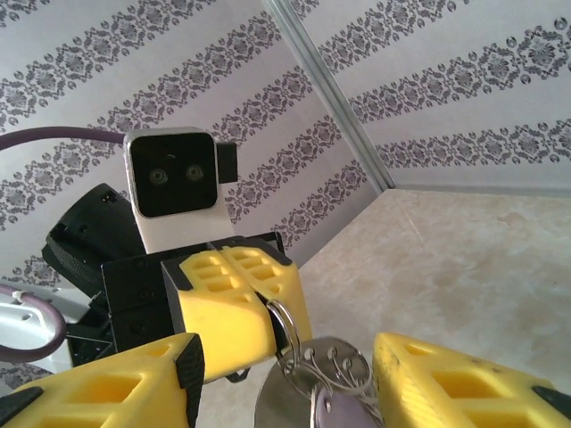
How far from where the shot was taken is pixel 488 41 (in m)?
0.489

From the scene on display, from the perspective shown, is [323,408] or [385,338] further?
[323,408]

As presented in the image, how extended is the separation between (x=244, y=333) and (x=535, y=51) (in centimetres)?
53.8

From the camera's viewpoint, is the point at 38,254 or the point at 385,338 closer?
the point at 385,338

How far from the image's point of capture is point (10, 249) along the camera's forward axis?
65.0 cm

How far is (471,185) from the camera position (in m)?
0.694

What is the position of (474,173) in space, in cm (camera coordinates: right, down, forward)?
(36.2, -8.5, 67.1)

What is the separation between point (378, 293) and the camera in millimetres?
582

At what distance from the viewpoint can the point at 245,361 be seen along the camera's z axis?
0.392 feet

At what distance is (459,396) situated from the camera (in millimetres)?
72

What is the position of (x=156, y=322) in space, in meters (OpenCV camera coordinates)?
(-0.065, 0.052, 0.175)

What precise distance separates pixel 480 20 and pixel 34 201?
0.801 meters

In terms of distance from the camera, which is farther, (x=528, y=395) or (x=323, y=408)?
(x=323, y=408)

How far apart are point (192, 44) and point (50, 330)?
25.26 inches

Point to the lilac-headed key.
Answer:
(332, 415)

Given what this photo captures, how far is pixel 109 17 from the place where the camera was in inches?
26.21

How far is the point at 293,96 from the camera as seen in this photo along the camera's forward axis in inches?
32.41

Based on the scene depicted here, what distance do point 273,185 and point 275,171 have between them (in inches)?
1.33
